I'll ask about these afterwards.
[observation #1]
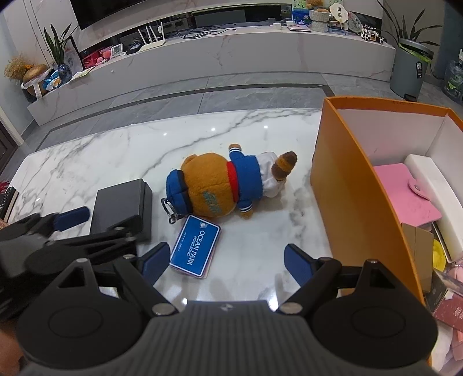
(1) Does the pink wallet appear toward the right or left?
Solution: right
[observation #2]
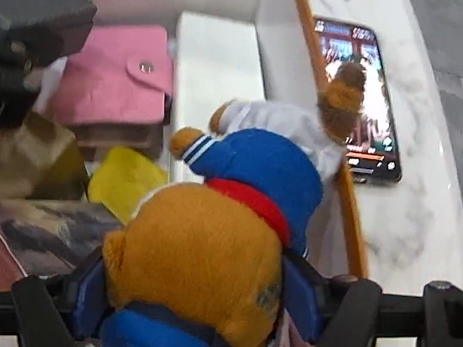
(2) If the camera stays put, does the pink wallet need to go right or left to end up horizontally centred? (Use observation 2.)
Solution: right
